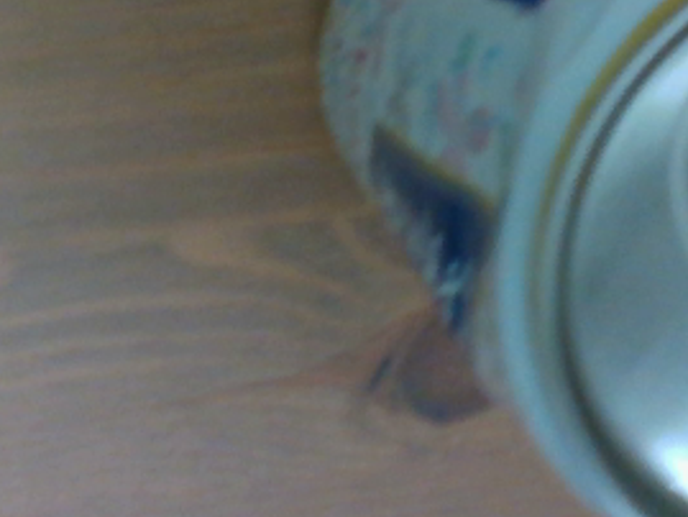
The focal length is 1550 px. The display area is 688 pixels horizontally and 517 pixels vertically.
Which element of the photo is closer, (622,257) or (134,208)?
(622,257)

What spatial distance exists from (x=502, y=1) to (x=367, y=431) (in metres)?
0.132

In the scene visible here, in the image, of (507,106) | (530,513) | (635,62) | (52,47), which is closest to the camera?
(635,62)

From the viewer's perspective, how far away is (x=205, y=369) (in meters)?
0.267

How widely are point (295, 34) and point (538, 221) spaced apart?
0.134 m

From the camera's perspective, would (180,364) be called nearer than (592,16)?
No

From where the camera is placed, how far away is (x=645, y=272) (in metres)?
0.127

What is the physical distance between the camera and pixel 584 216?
4.99 inches

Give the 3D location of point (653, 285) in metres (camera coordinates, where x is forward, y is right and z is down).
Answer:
(0.127, 0.025, 0.002)

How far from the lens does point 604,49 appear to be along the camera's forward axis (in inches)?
4.94

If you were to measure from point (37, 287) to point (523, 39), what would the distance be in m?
0.136

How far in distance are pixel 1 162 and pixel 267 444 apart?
67 mm

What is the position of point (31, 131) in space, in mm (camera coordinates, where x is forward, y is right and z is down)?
(253, -51, -21)

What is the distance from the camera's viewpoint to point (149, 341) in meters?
0.264

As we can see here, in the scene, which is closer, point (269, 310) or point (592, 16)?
point (592, 16)

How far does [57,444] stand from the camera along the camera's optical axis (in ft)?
0.874

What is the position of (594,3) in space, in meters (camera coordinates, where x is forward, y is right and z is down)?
(0.131, 0.021, -0.022)

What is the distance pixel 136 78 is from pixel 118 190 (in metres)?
0.019

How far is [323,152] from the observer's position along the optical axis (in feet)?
0.855

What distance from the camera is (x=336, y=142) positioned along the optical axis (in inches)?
10.21

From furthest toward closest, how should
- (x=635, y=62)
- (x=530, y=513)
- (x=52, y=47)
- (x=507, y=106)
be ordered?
(x=530, y=513), (x=52, y=47), (x=507, y=106), (x=635, y=62)

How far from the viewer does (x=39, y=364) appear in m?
0.263
